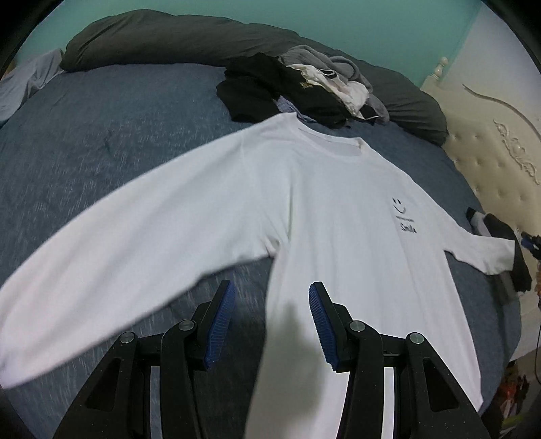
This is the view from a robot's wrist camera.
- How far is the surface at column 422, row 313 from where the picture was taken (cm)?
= 22
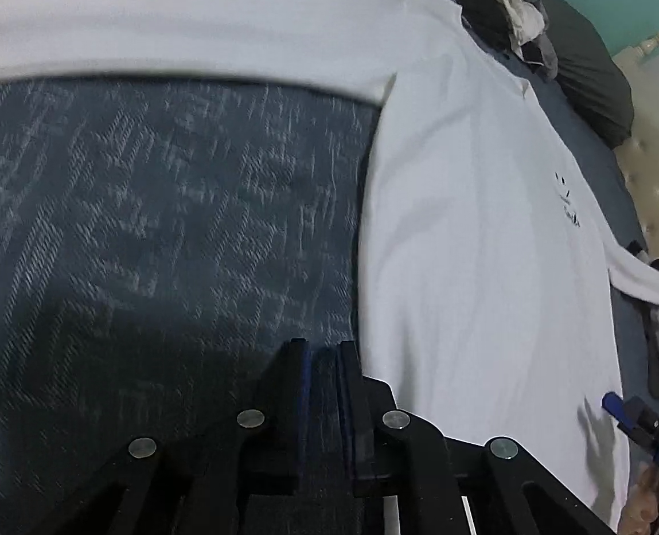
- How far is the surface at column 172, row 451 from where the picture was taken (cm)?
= 6
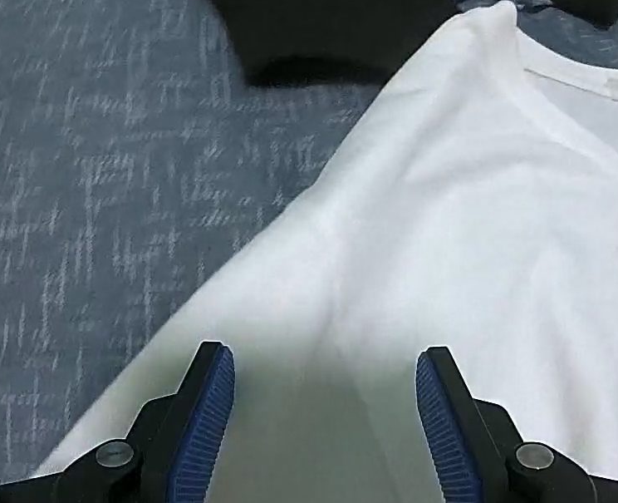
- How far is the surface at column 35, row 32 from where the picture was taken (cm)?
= 18
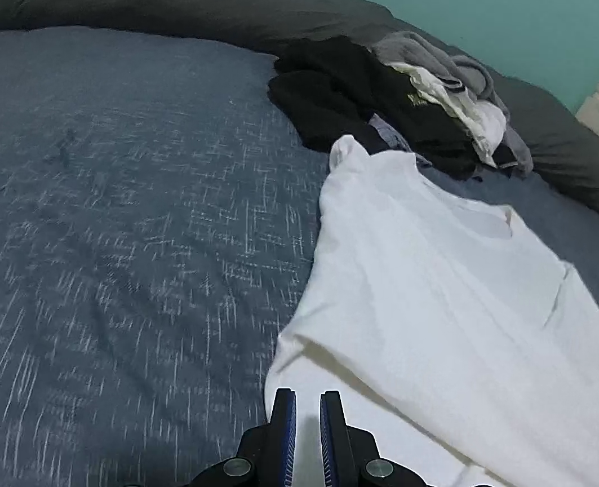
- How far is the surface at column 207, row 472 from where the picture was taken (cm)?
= 7
